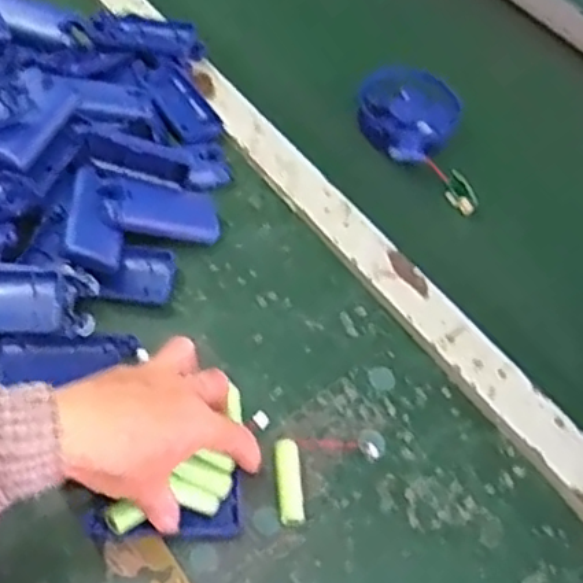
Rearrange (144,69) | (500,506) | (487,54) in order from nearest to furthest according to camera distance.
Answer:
1. (500,506)
2. (144,69)
3. (487,54)

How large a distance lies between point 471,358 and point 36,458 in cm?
32.5

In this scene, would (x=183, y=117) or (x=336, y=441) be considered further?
(x=183, y=117)

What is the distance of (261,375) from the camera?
0.569m

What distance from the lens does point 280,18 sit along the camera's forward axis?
1.066 metres

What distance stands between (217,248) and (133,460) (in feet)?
0.780

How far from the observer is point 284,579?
19.47 inches

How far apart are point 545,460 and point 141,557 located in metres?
0.269

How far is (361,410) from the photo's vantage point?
0.563 m

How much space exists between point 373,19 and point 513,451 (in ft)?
2.207

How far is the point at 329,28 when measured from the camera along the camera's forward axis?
107.0 centimetres

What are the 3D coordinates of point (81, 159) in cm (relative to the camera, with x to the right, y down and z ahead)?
(-15.8, -9.9, 60.1)

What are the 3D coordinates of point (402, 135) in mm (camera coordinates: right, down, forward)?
(93, -132, 687)

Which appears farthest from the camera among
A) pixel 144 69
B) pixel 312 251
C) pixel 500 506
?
pixel 144 69

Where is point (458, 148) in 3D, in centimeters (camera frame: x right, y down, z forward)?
(21.4, -18.4, 105.0)

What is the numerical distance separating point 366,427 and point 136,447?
19.1 cm

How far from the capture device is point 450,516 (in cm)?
52.8

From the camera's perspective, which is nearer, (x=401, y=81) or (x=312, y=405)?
(x=312, y=405)

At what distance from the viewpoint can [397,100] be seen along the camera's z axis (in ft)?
2.378

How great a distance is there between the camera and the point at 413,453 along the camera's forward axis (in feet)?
1.801

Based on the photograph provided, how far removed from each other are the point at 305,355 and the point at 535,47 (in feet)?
1.911

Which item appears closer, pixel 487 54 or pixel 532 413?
pixel 532 413

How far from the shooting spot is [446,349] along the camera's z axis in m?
0.595
